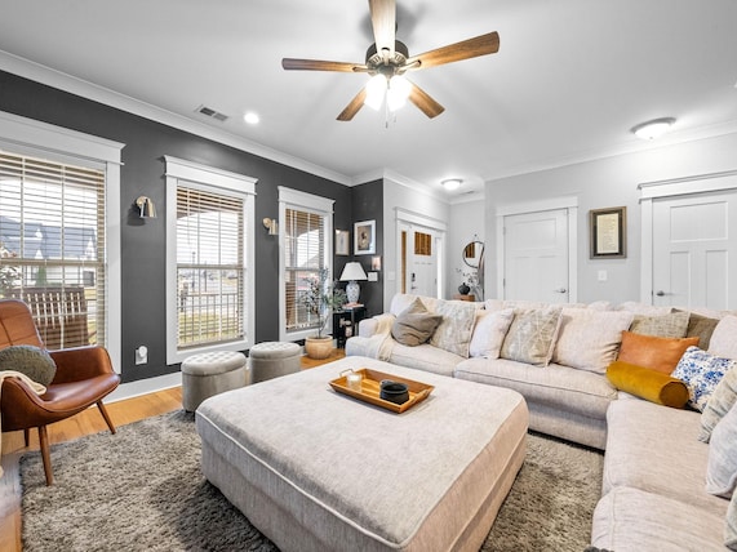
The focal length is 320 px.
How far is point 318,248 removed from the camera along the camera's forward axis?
4.73 metres

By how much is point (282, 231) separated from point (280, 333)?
1.33 m

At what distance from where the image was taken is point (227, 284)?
12.1ft

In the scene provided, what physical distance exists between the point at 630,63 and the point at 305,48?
95.1 inches

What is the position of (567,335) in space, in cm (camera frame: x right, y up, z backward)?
(148, -45, -247)

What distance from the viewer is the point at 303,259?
14.9 feet

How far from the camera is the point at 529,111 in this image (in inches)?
125

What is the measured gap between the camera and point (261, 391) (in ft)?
5.59

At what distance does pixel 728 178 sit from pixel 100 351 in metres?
5.95

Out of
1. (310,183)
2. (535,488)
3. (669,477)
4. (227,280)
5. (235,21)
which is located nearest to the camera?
(669,477)

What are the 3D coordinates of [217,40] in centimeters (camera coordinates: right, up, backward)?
(-103, 160, -215)

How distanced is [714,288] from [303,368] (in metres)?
4.54

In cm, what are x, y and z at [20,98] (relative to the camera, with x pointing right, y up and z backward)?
(-264, 134, -232)

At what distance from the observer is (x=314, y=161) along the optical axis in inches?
176

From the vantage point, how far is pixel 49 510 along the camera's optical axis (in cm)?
144

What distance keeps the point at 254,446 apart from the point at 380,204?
4.05m

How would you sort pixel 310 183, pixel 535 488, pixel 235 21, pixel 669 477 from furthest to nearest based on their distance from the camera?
pixel 310 183, pixel 235 21, pixel 535 488, pixel 669 477

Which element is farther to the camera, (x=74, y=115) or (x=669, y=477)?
(x=74, y=115)

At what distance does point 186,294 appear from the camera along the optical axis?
3.34 metres

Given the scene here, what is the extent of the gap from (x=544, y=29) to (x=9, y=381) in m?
3.58

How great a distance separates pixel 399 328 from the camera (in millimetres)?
3008

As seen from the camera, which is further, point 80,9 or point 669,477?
point 80,9

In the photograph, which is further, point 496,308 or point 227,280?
point 227,280
